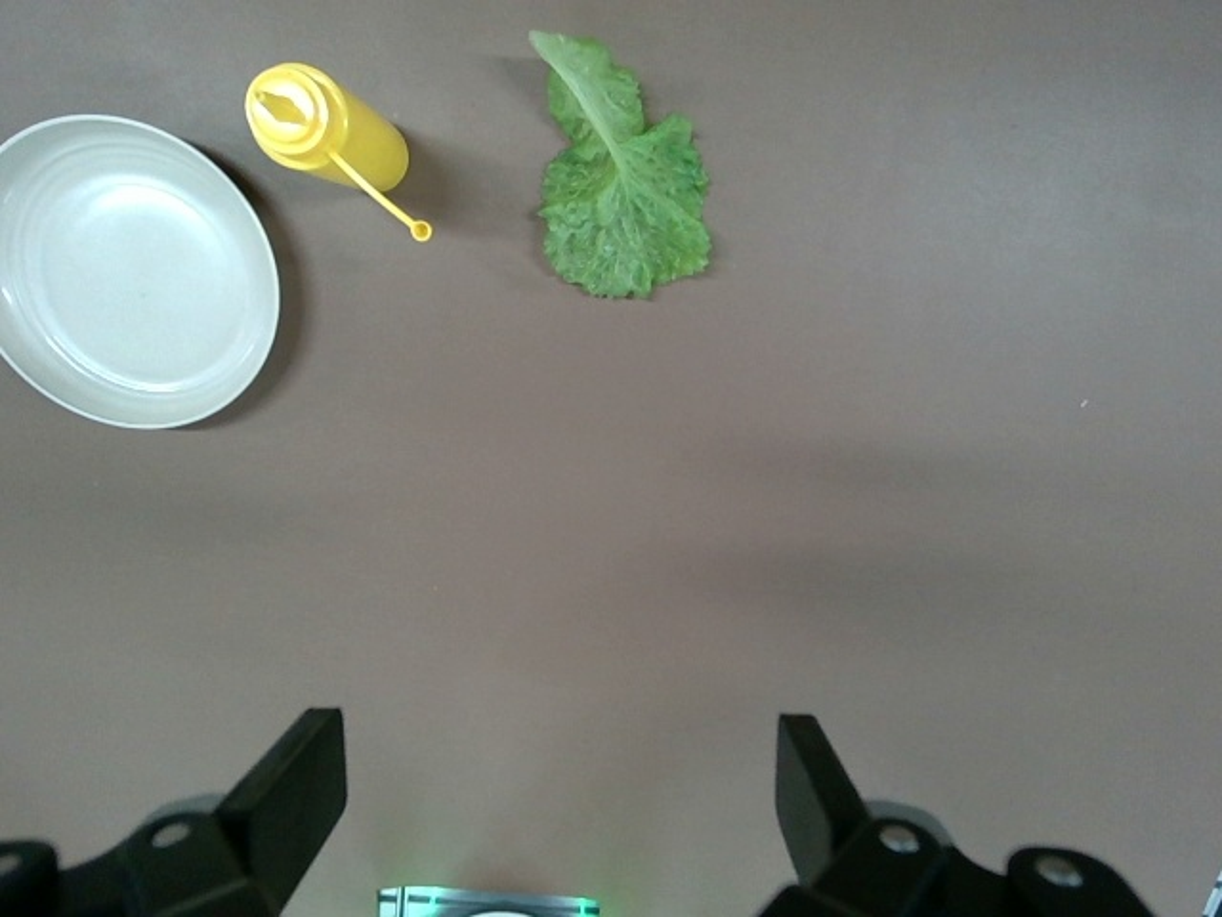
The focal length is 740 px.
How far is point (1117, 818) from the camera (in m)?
0.650
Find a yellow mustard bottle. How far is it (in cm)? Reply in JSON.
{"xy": [312, 125], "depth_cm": 34.3}
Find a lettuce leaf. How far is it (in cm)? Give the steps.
Pixel: (625, 190)
Edges: (617, 65), (627, 294)
Size in the image = sqrt((627 - 617)^2 + (294 - 65)^2) = 229 px
Physical size ≈ 14.1 cm
Distance = focal length * physical size / size in the image = 740 * 14.1 / 229 = 45.6 cm
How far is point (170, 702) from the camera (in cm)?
59.1
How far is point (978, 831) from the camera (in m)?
0.650
